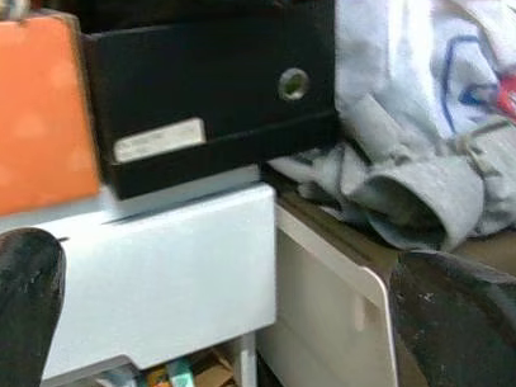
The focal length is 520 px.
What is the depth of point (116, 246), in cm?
40.9
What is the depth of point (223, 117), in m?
0.387
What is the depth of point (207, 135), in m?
0.389
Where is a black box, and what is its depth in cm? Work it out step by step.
Location: (204, 80)
Edges: (94, 119), (334, 81)
Apparent size = √((334 − 94)² + (119 − 81)²) = 243 px
True size ≈ 19.0 cm
Depth = focal length × true size / apparent size = 520 × 19.0 / 243 = 40.7 cm
